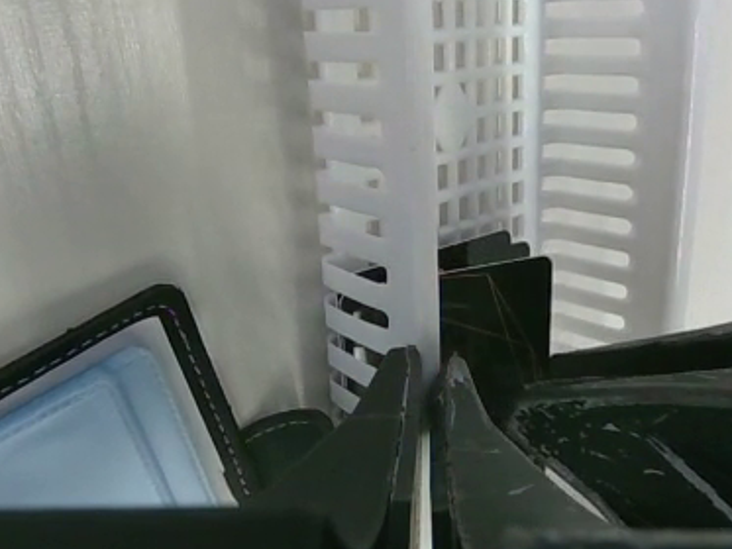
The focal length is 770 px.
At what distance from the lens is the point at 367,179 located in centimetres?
15.6

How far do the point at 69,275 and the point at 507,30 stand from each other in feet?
0.40

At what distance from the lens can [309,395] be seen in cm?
18.2

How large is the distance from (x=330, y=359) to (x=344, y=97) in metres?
0.06

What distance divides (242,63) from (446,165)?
0.06 meters

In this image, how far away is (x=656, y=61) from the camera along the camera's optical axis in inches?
7.56

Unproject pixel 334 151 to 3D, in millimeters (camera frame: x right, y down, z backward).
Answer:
(-6, -25, -159)

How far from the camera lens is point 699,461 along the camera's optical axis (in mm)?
146

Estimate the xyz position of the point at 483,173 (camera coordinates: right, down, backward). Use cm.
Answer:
(3.1, -2.7, -20.2)

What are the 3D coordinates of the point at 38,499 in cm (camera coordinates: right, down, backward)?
(-5.6, 3.9, -13.5)

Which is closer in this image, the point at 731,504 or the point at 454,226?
the point at 731,504

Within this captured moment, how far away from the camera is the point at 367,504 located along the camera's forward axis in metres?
0.08

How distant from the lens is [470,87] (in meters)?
0.19

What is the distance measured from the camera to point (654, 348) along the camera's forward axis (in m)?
0.17

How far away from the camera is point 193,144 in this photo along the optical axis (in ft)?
0.49

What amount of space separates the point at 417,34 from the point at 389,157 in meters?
0.02

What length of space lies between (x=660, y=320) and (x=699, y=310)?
111 millimetres

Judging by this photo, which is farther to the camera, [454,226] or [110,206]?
[454,226]

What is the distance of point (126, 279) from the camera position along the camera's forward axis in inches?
5.80

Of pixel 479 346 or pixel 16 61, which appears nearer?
pixel 16 61

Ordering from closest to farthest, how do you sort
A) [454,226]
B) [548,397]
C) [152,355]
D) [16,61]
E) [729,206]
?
[16,61] → [152,355] → [548,397] → [454,226] → [729,206]

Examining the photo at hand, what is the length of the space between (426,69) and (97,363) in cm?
7.8

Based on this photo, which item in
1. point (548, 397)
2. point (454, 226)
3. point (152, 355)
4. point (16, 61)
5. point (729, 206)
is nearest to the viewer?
point (16, 61)
